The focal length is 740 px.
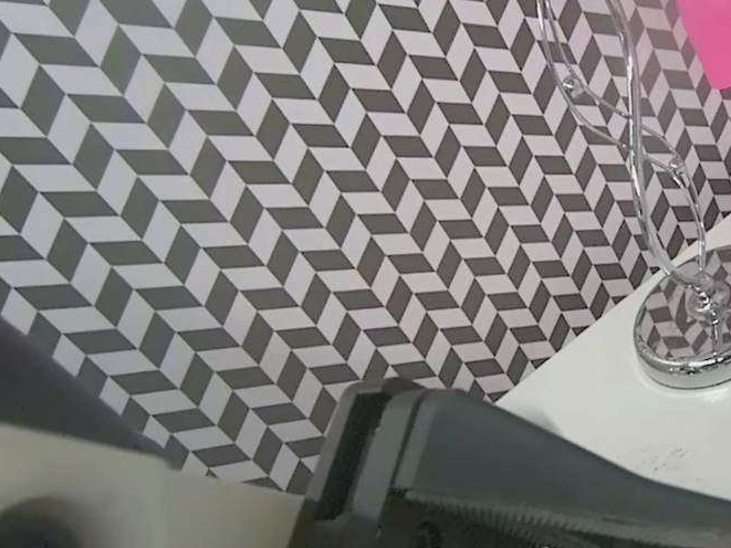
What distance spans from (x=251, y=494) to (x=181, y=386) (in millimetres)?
558

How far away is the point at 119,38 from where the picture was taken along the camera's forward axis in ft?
2.032

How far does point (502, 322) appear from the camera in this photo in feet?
2.374

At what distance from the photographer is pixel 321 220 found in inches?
26.47

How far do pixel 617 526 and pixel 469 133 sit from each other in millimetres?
563

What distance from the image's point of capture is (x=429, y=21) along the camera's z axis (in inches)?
24.92

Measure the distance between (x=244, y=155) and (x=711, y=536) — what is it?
567 mm

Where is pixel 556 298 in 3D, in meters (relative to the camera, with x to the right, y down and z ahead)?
(0.180, 0.025, 0.724)

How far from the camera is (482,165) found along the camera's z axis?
0.675 meters

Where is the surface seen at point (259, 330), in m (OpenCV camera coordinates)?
(-0.075, 0.044, 0.694)

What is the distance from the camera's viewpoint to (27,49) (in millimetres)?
617

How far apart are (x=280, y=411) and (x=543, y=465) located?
1.960 ft

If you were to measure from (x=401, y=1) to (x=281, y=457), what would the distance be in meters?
0.379

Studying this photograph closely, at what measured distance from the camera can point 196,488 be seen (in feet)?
0.460

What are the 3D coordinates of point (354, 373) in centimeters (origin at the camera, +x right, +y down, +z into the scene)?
(-0.4, 8.4, 72.1)

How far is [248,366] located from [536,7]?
370 millimetres

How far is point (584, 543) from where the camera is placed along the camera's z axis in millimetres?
140

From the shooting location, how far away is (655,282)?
0.675 meters
